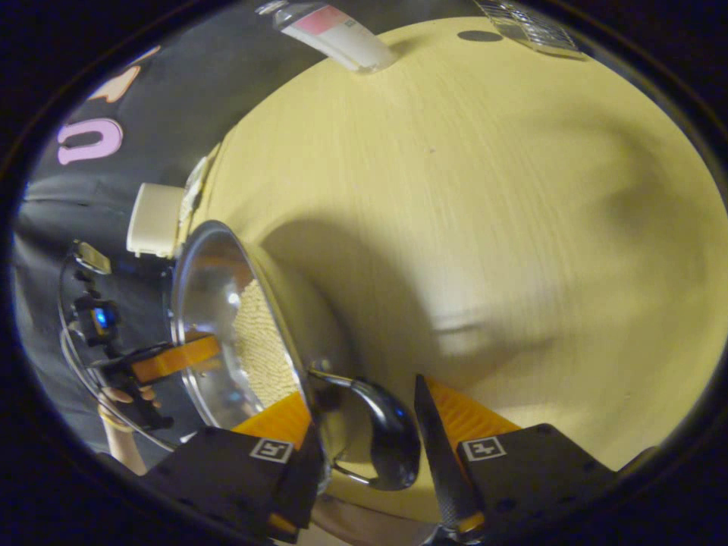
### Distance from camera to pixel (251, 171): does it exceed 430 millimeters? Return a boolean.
False

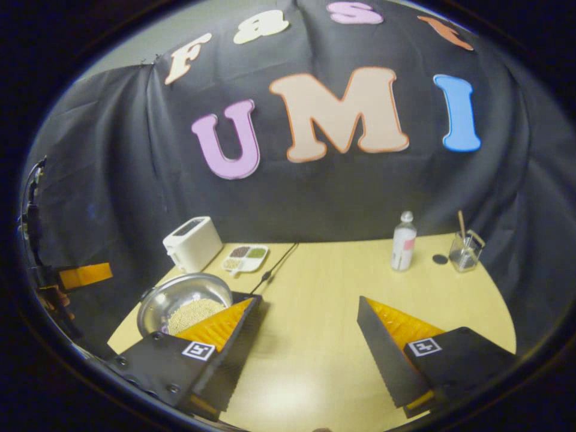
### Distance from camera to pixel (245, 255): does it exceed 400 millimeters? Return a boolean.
True

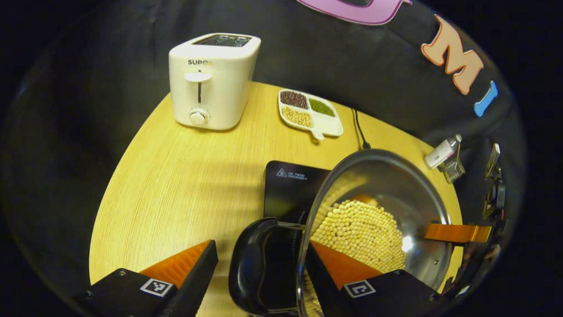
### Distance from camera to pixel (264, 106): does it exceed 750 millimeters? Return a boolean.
False

